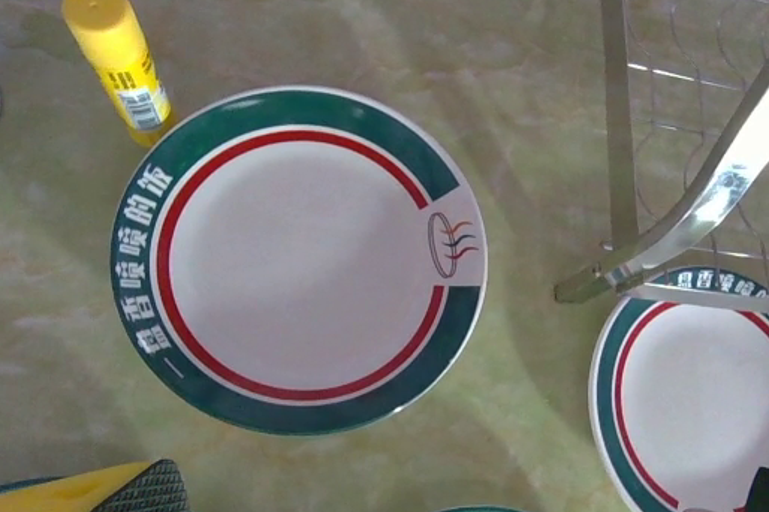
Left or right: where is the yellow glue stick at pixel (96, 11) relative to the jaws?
left

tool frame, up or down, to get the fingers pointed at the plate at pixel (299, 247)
down

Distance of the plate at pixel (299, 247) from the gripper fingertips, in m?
approx. 0.265 m

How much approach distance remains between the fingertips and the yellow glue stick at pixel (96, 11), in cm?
approx. 19.6 cm

